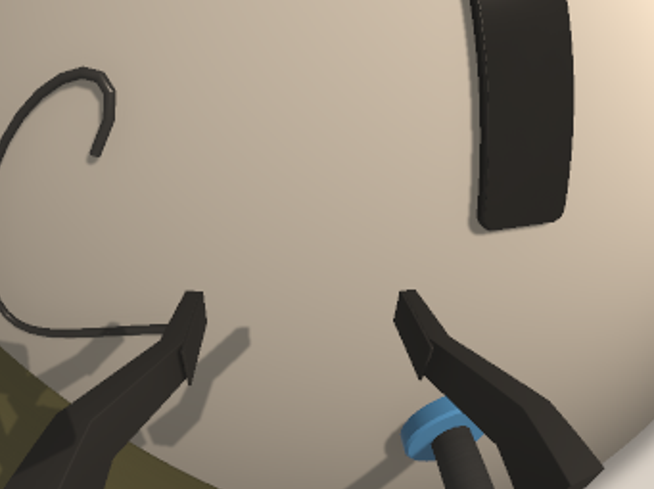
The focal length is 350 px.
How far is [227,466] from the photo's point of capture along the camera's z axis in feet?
0.946

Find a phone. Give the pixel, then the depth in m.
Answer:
(522, 98), 0.162 m

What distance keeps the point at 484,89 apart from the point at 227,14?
13.3 centimetres

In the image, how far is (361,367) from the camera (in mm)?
240

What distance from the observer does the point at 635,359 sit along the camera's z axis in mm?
335

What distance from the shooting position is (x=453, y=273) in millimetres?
215

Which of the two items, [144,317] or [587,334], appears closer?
[144,317]

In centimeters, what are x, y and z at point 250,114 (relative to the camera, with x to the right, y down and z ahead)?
(-3.5, -6.3, 15.7)

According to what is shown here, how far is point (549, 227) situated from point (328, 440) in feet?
0.827

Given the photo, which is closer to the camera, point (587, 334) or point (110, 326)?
point (110, 326)

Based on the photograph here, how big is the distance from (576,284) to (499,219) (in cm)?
12.7

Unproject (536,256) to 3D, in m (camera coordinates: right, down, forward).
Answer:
(0.152, 0.006, 0.220)

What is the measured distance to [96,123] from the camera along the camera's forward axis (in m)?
0.143

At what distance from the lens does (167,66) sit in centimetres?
13.9

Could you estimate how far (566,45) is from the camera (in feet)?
0.492

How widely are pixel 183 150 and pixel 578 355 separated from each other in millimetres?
399

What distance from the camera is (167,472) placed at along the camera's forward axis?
394 millimetres
